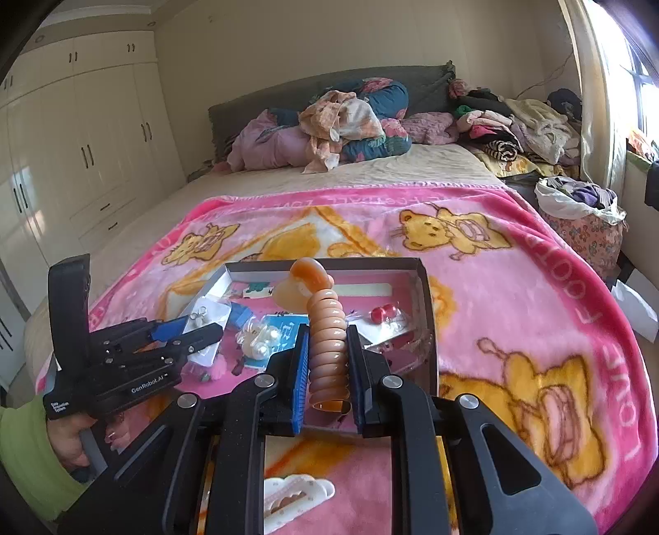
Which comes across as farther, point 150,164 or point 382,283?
point 150,164

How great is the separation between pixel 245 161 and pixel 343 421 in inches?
62.25

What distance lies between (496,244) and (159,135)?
310.6 centimetres

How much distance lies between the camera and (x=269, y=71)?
1723 millimetres

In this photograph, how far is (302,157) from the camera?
3.778 ft

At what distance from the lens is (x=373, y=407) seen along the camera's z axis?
0.07 meters

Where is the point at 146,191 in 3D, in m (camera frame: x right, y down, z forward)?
(-1.889, -0.816, 2.042)

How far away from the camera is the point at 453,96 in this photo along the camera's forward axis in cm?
133.6

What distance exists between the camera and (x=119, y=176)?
1.69m

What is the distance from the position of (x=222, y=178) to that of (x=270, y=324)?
4.773ft

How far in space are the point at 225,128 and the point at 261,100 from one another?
17.07 inches

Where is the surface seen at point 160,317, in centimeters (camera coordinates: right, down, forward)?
(-28.2, 8.1, 35.6)

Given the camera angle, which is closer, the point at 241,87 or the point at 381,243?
the point at 381,243

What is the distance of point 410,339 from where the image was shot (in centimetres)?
23.4

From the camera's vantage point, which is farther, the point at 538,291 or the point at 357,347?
the point at 538,291

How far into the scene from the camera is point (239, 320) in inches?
11.56

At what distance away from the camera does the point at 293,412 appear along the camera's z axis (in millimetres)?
69
